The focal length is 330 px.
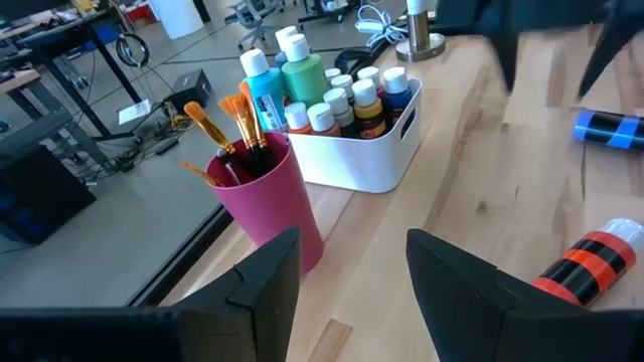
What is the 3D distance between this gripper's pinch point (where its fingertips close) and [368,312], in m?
0.17

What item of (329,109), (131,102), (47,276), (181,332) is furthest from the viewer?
(131,102)

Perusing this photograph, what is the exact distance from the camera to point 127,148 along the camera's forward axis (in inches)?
103.30

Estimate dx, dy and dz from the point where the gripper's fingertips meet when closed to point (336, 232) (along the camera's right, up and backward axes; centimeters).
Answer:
(0.1, -2.9, -21.2)

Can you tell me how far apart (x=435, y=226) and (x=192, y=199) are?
1823 millimetres

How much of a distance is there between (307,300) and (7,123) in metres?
3.28

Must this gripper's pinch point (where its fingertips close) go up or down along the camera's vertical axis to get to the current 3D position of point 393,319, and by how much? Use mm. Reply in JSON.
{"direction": "down", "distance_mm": 84}

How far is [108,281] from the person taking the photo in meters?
1.67

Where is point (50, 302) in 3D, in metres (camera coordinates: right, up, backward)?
(-1.442, -0.621, -1.696)

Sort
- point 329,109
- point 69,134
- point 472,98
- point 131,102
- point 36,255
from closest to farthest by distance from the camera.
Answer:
1. point 329,109
2. point 472,98
3. point 36,255
4. point 69,134
5. point 131,102

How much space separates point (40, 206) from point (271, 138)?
247.8cm

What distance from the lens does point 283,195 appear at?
26.1cm

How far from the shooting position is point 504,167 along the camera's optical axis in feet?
1.01

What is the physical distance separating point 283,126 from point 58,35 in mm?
2771

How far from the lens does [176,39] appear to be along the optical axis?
14.162ft

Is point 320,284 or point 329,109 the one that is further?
point 329,109

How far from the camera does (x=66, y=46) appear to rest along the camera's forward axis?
2.30 metres

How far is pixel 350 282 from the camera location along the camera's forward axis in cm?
28.0

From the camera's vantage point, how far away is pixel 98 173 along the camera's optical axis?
2526 mm

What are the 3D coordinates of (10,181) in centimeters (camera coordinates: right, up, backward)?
(-184.6, 1.5, -189.6)

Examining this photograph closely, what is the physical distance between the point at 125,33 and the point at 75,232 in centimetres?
180.6

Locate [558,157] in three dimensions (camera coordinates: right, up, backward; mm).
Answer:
(214, 24, -295)

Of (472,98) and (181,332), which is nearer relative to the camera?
(181,332)

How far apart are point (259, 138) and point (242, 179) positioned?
3.8cm

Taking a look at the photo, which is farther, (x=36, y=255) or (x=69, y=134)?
(x=69, y=134)

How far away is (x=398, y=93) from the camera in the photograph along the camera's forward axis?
34.7 centimetres

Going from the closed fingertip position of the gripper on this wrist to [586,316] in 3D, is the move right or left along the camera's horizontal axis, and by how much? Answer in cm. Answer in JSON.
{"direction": "right", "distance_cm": 2.4}
